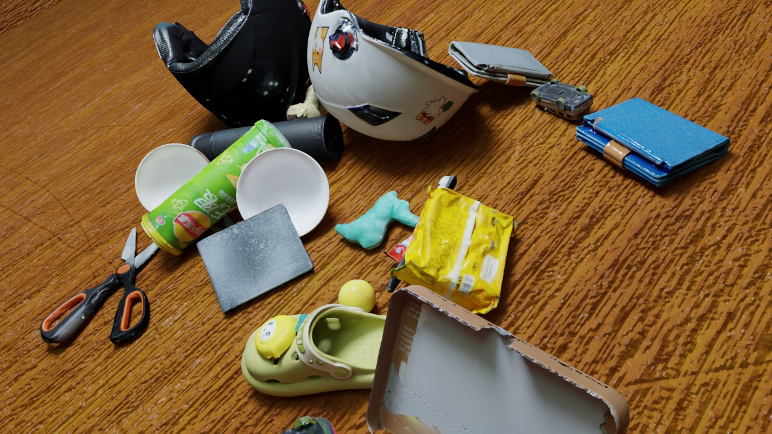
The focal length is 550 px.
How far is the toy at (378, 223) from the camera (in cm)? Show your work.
Opposite edges: (347, 240), (408, 202)
Real size parallel to the image plane ≈ 8.8 cm
Size in pixels = sqrt((408 - 347)^2 + (240 - 202)^2) = 72 px
Distance from the camera = focal length * real size / size in pixels = 550 * 8.8 / 72 = 67.2 cm
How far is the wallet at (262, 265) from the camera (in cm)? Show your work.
Opposite edges: (211, 281), (300, 238)
Real size parallel to the image plane ≈ 12.1 cm
Size in pixels = sqrt((300 - 211)^2 + (281 - 238)^2) = 99 px
Distance from the camera = focal length * real size / size in pixels = 550 * 12.1 / 99 = 67.2 cm
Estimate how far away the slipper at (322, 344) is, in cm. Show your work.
Opposite edges: (241, 357), (380, 342)
Real size parallel to the image plane ≈ 13.8 cm
Size in pixels = sqrt((380 - 241)^2 + (357 - 342)^2) = 140 px
Distance from the camera = focal length * real size / size in pixels = 550 * 13.8 / 140 = 54.2 cm
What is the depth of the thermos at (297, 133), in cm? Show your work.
Opposite edges: (191, 139), (343, 138)
Real size parallel to the image plane ≈ 23.6 cm
Size in pixels = sqrt((343 - 191)^2 + (139 - 138)^2) = 152 px
Distance from the camera = focal length * real size / size in pixels = 550 * 23.6 / 152 = 85.4 cm
